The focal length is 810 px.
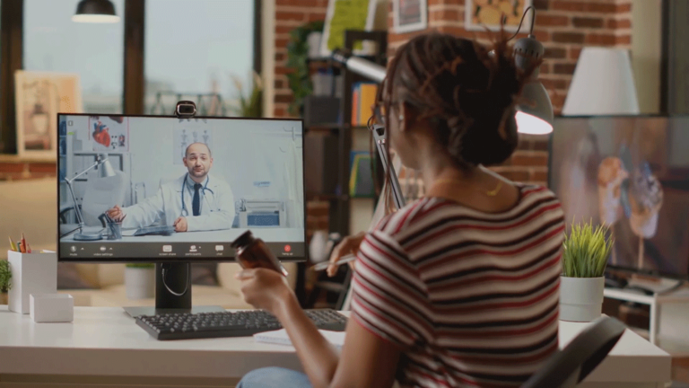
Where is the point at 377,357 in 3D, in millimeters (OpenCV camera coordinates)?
(42, 207, 1031)

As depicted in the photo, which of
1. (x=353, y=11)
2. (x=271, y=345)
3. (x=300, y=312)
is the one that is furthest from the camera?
(x=353, y=11)

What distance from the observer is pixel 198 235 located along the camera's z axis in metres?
1.81

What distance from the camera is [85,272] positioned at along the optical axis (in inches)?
159

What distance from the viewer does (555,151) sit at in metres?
3.63

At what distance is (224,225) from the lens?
1.82m

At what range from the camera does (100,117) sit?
180 centimetres

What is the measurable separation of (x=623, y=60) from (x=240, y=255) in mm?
2732

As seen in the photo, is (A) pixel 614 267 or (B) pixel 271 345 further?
(A) pixel 614 267

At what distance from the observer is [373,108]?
116cm

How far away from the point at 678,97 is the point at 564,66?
54 centimetres

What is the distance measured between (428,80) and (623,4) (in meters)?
3.19

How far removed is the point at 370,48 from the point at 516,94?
3.40 metres

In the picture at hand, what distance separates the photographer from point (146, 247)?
179 cm

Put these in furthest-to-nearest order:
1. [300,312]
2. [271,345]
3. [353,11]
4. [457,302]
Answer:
1. [353,11]
2. [271,345]
3. [300,312]
4. [457,302]

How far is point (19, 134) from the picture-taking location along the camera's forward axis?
511 centimetres

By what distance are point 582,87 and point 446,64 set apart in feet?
9.01

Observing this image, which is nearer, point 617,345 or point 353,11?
point 617,345

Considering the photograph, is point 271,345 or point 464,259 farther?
point 271,345

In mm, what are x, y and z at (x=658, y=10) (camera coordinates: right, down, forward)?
(1491, -872, 3865)

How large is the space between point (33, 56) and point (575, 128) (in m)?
3.51

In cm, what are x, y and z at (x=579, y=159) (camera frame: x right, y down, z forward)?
(101, -15, 350)

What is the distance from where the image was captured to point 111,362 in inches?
55.7
